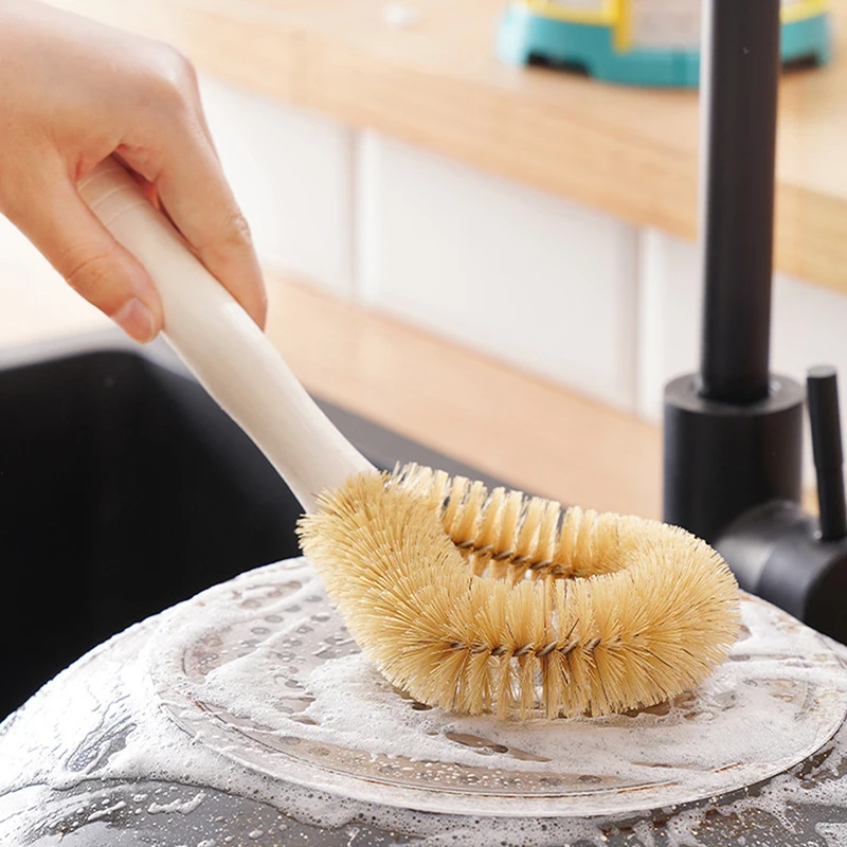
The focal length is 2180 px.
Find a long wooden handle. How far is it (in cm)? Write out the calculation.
Pixel: (226, 343)
Edges: (95, 168), (334, 486)
Apparent size = √((334 − 95)² + (486 − 168)²) = 398 px
Physical size ≈ 11.1 cm
Depth = focal length × physical size ÷ apparent size = 2180 × 11.1 ÷ 398 = 60.8 cm
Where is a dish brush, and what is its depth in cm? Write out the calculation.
Pixel: (445, 536)
Edges: (79, 186), (672, 695)
Apparent size = √((672 − 79)² + (695 − 186)²) = 781 px
Physical size ≈ 20.8 cm
Depth = focal length × physical size ÷ apparent size = 2180 × 20.8 ÷ 781 = 58.1 cm
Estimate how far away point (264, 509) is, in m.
0.887
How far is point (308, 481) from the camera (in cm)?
60.7
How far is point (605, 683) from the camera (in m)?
0.555
